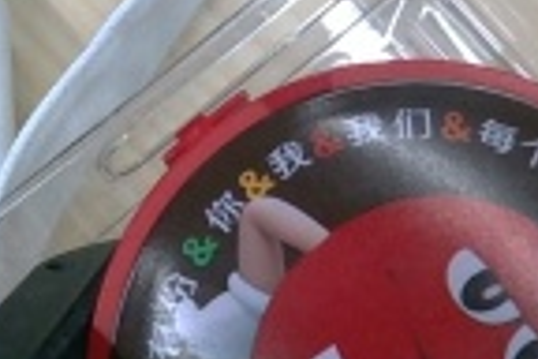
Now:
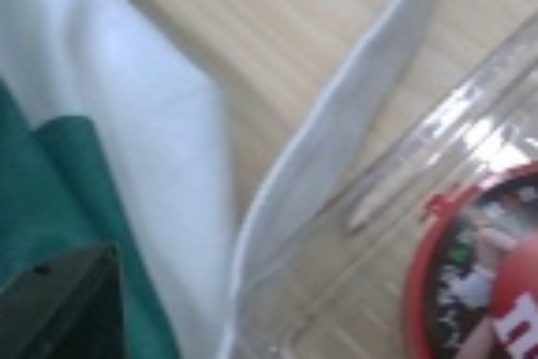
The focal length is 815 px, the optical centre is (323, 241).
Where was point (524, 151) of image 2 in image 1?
hidden
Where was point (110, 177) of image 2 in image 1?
out of view
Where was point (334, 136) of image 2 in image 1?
[123, 64]
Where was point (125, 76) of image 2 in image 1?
out of view
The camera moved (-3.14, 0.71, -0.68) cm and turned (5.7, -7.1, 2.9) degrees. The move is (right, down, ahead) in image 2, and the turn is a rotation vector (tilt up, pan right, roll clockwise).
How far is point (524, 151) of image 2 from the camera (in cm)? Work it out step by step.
Match in image 1: hidden, so can't triangulate
Depth ~ 25.6 cm
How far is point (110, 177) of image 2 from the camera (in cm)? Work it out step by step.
Match in image 1: out of view, so can't triangulate
Depth ~ 21.7 cm
